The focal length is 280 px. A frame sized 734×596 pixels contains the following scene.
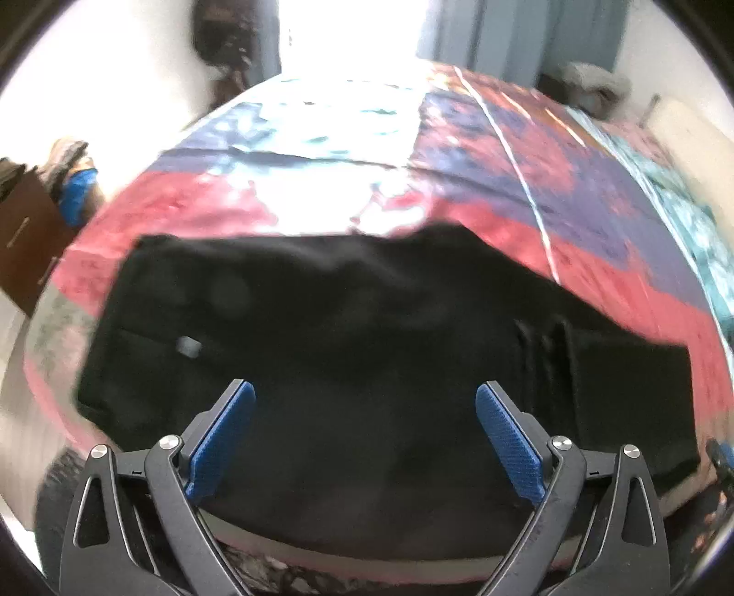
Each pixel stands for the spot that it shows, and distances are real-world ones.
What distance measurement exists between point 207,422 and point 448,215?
0.289 m

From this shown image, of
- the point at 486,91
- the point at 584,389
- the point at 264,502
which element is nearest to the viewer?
the point at 264,502

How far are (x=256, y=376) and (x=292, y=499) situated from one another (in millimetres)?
74

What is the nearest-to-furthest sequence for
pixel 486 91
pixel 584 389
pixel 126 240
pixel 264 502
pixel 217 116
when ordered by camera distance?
1. pixel 264 502
2. pixel 584 389
3. pixel 126 240
4. pixel 217 116
5. pixel 486 91

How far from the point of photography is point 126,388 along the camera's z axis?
14.0 cm

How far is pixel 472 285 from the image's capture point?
0.658 feet

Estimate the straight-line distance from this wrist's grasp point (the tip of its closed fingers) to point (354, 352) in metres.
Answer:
0.038

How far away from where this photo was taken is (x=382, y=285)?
0.192 m

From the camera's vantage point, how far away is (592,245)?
29.9 centimetres

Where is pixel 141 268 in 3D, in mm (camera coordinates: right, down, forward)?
(-173, -27, 169)

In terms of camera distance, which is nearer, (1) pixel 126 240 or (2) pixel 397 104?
(1) pixel 126 240

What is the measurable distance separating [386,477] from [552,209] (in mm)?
401

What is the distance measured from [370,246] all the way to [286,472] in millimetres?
163

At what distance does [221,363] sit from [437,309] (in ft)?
0.470

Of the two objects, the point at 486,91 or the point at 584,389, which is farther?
the point at 486,91

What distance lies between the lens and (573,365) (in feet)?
0.561

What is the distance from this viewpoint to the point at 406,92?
579 millimetres

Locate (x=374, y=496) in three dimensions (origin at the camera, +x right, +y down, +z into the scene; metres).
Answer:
(0.005, 0.102, 0.125)

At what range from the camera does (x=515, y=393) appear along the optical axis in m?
0.159

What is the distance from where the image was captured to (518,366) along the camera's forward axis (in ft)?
0.554

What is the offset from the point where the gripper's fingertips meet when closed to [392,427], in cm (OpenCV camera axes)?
(1.5, 3.4, 1.5)

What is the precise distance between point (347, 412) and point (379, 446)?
2.6cm

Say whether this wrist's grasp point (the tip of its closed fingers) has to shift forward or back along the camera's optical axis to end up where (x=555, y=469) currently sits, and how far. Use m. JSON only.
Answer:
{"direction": "back", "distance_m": 0.077}

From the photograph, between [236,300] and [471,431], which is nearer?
[471,431]

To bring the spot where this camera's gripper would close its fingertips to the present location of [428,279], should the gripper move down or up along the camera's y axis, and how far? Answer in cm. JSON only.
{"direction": "up", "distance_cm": 5.2}

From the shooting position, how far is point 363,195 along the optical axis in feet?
0.979

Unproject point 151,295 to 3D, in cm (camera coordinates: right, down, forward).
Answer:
(-15.3, -0.6, 16.2)
